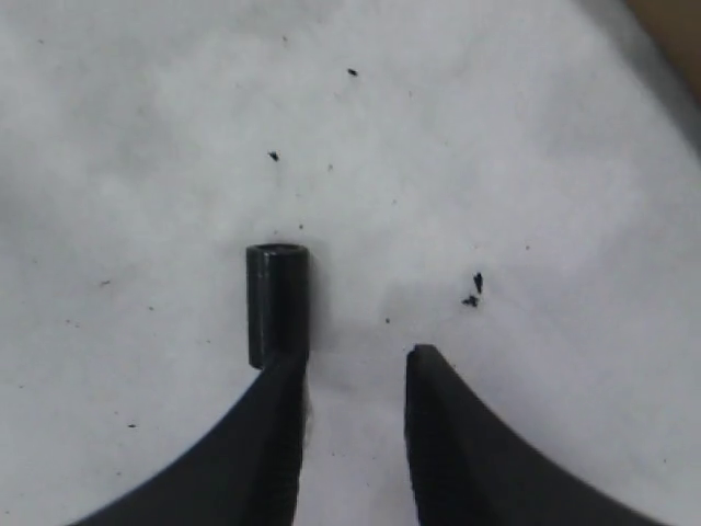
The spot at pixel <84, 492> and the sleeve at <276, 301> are 9.5 cm apart.
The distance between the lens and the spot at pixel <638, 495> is 16.1 cm.
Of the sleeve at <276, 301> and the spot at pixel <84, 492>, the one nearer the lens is the sleeve at <276, 301>.
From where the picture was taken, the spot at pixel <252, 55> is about 15.2 cm away.
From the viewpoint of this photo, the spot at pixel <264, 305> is 15.4 cm away.
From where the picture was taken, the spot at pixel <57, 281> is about 16.7 cm away.
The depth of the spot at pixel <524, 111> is 14.8 cm.
